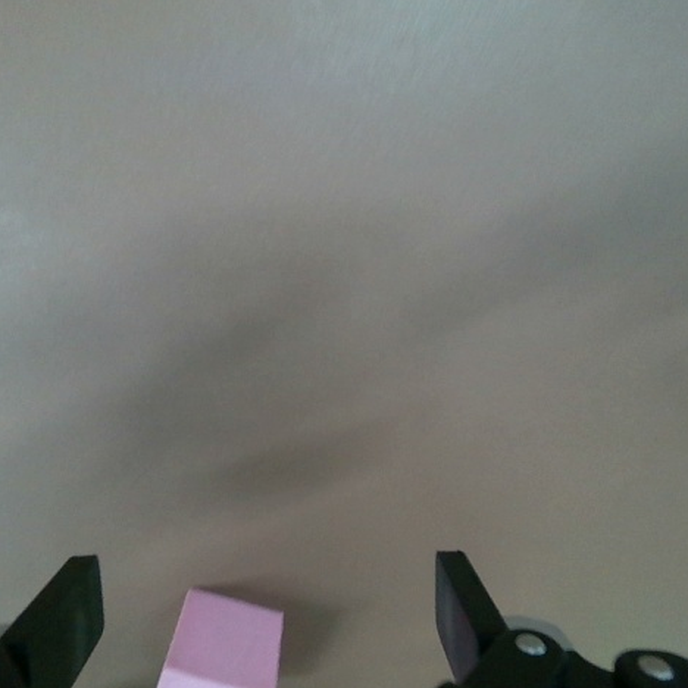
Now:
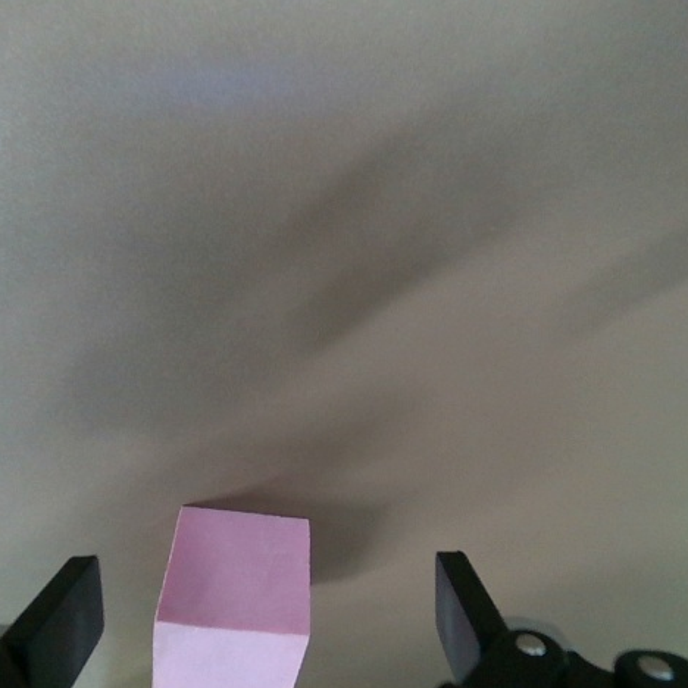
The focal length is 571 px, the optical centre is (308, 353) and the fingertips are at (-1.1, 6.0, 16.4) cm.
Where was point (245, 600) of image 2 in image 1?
[230, 663]
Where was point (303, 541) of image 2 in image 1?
[277, 628]
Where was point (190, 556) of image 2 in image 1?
[193, 624]
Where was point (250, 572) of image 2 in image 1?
[236, 644]
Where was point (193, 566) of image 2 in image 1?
[194, 632]
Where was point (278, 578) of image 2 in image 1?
[256, 651]
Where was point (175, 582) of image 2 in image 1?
[181, 642]
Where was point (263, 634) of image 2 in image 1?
out of view
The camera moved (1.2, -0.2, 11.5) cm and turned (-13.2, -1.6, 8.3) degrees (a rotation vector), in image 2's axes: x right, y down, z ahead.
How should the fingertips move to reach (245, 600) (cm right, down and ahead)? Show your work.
Same point in image 1: (230, 663)
Lens distortion: small
Corrected for the turn = (230, 663) rotated by (13.2, 1.6, -8.3) degrees = (285, 515)
Disparity in y = 515 - 600 = -85 px
Pixels from centre = 515 - 353 = 162 px
Depth = (focal length × move down - pixels from centre × move ahead) / disparity = (571 × (-0.2) - 162 × 11.5) / (-85) = (-114.2 - 1863) / (-85) = -1977.2 / (-85) = 23.3 cm
Right of the camera = (x - centre x) × depth / focal length = (245 - 308) × 23.3 / 571 = -2.6 cm
Down from the camera = (y - centre y) × depth / focal length = (600 - 353) × 23.3 / 571 = 10.1 cm
From the fingertips = (right, down, depth) - fingertips = (-2.6, 10.1, 23.3) - (-1.1, 6.0, 16.4) = (-1.5, 4.1, 6.9) cm
Between the fingers? no
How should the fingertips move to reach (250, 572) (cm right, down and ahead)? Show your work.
Same point in image 1: (236, 644)
Lens distortion: small
Corrected for the turn = (236, 644) rotated by (13.2, 1.6, -8.3) degrees = (288, 499)
Disparity in y = 499 - 572 = -73 px
Pixels from centre = 499 - 353 = 146 px
Depth = (focal length × move down - pixels from centre × move ahead) / disparity = (571 × (-0.2) - 146 × 11.5) / (-73) = (-114.2 - 1679) / (-73) = -1793.2 / (-73) = 24.6 cm
Right of the camera = (x - centre x) × depth / focal length = (250 - 308) × 24.6 / 571 = -2.5 cm
Down from the camera = (y - centre y) × depth / focal length = (572 - 353) × 24.6 / 571 = 9.4 cm
From the fingertips = (right, down, depth) - fingertips = (-2.5, 9.4, 24.6) - (-1.1, 6.0, 16.4) = (-1.4, 3.4, 8.2) cm
Between the fingers? no
